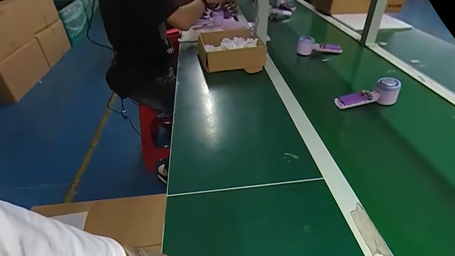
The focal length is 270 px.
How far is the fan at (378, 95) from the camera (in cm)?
70.2
